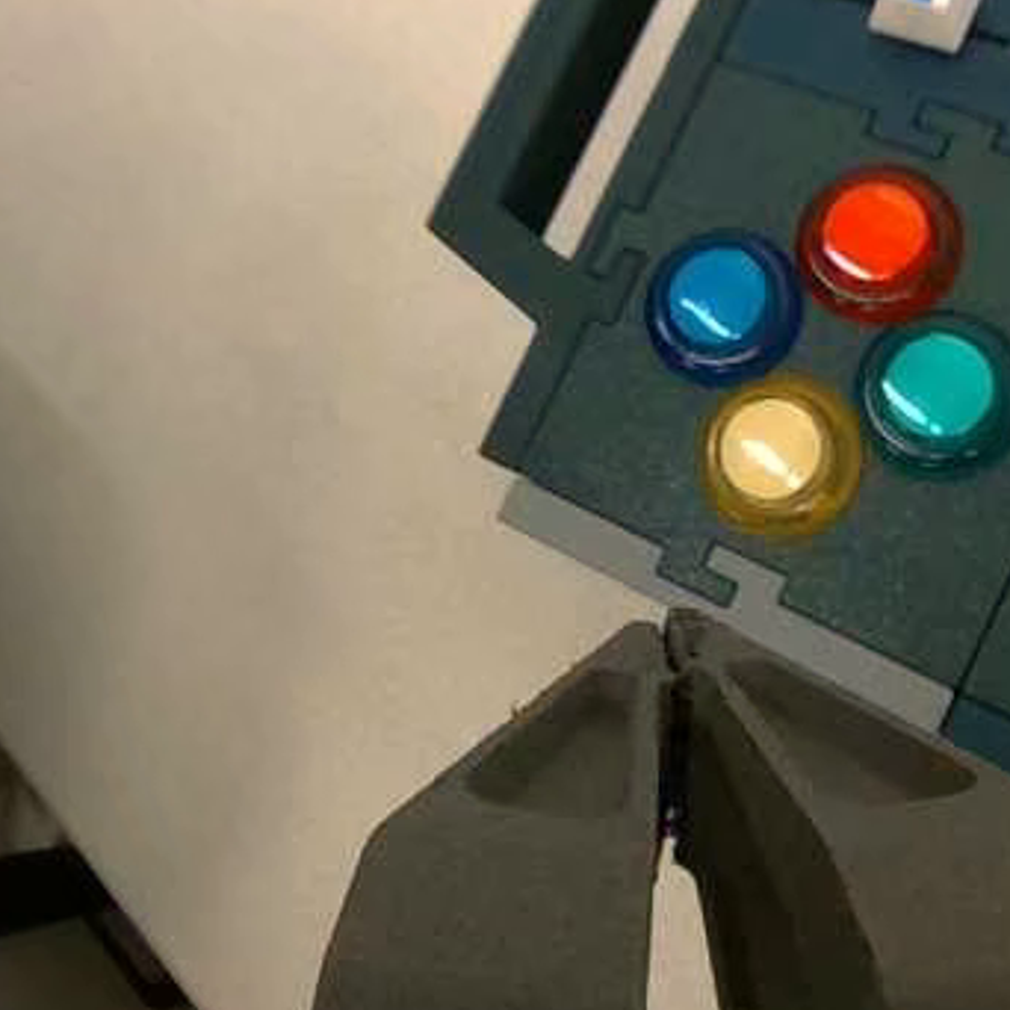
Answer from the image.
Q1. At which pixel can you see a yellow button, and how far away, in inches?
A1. (784, 456), 9.5 in

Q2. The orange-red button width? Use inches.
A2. 1.2 in

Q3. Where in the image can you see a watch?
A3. can't see any watch

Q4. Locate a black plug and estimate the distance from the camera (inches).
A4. not in view

